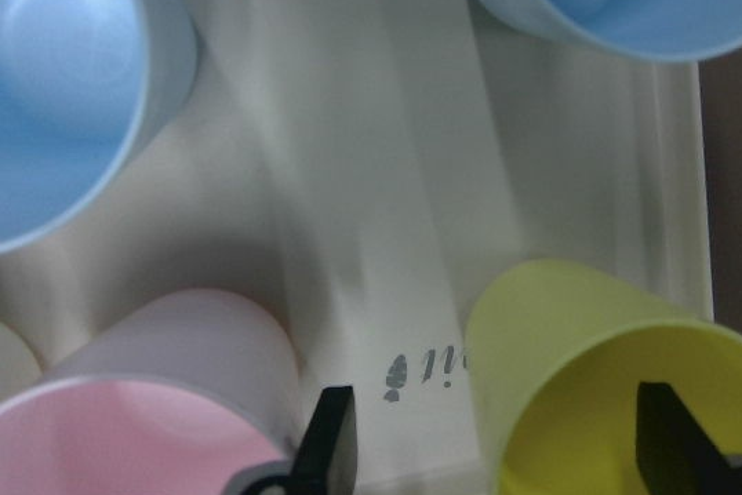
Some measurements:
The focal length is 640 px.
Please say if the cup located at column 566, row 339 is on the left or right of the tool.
Right
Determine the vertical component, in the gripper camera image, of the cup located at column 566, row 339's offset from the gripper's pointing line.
Up: 23 millimetres
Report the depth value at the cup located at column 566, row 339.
Around 147 millimetres
